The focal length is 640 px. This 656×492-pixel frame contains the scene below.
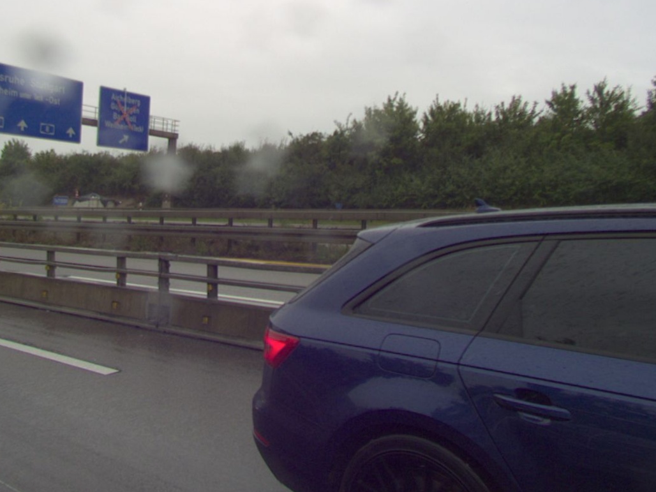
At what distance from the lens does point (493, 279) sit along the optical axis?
2.42 meters

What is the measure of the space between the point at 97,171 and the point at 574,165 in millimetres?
43044

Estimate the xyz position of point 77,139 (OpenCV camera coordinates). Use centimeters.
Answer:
(-1727, -710, 4163)

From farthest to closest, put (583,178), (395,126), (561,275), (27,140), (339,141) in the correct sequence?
(339,141)
(395,126)
(27,140)
(583,178)
(561,275)

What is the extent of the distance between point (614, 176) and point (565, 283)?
35.4 m

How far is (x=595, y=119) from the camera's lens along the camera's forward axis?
36584 mm

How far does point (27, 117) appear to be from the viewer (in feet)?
125

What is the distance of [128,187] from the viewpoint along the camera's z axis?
5644 cm

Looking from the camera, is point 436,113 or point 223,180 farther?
point 223,180

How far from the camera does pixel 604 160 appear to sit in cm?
3563

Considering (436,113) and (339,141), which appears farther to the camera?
(339,141)

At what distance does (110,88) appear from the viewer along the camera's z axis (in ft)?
143

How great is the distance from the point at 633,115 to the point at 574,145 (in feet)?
13.6

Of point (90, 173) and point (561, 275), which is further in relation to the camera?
point (90, 173)

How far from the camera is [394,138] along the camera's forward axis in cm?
4280

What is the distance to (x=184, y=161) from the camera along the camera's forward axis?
61645 mm

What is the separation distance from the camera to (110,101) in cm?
4375

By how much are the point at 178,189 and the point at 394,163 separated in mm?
18942

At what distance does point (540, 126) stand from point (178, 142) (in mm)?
27099

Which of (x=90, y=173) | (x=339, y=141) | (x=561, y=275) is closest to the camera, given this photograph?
(x=561, y=275)

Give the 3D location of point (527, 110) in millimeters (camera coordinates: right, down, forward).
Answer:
(12098, -8241, 41097)

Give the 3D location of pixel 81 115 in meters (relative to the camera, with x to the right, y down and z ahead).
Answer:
(-17.05, -8.76, 41.73)

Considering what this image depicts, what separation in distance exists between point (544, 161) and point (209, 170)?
84.6 ft
